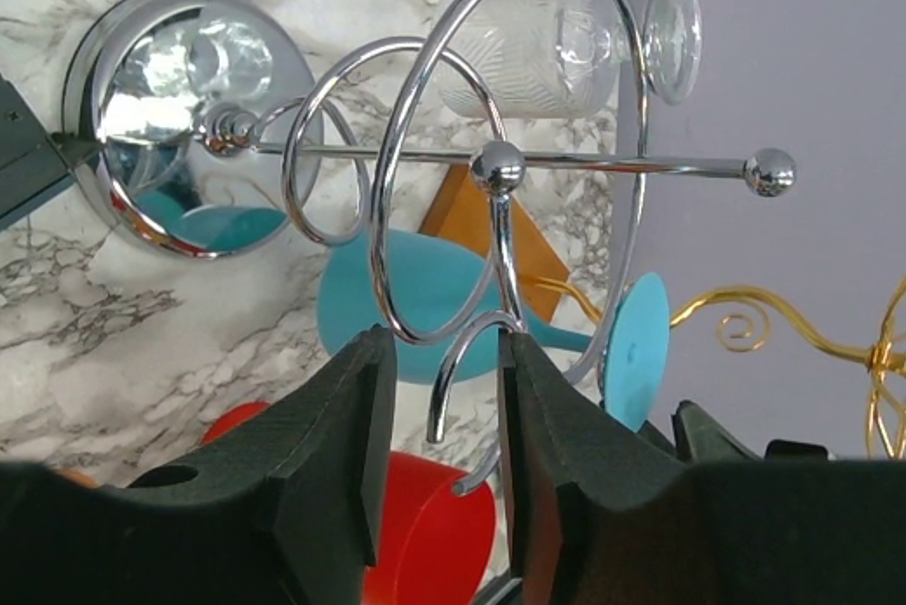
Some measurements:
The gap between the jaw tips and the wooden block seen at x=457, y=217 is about 41.1 centimetres.
